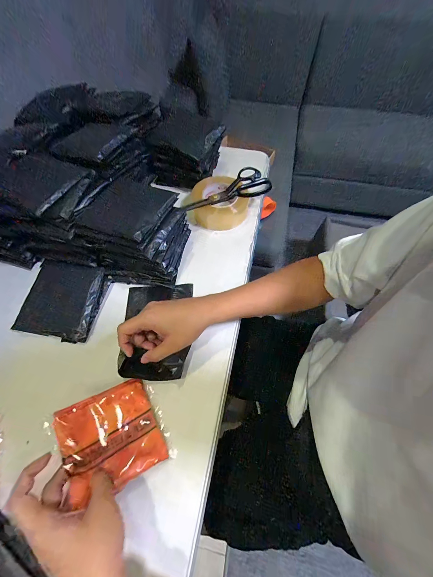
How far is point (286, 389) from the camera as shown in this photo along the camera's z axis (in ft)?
1.96

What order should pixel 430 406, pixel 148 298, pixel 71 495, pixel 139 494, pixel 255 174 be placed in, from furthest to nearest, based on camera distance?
pixel 255 174, pixel 148 298, pixel 139 494, pixel 71 495, pixel 430 406

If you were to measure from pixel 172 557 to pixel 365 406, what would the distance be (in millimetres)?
309

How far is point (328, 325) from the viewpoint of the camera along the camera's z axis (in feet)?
1.72

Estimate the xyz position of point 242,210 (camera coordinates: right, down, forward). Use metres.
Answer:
(0.058, -0.175, 0.505)

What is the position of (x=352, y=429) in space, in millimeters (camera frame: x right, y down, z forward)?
(181, 188, 300)

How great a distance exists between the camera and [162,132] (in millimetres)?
479

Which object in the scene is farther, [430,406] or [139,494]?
[139,494]

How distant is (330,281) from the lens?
1.212ft

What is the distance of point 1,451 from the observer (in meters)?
0.33

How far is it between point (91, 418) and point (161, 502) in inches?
5.87

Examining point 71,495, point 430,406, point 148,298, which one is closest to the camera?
point 430,406

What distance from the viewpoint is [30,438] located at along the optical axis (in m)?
0.34

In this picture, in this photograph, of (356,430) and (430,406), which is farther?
(356,430)

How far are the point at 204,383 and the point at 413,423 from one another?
269 mm

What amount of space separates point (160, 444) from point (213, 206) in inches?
17.54

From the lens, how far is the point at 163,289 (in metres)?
0.46

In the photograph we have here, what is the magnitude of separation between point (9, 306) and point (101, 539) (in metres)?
0.97

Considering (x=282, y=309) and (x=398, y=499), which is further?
(x=282, y=309)

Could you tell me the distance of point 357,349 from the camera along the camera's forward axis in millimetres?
323

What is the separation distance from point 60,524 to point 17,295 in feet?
3.08

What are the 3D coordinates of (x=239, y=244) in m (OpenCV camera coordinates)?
(0.055, -0.107, 0.542)

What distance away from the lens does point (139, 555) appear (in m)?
0.28
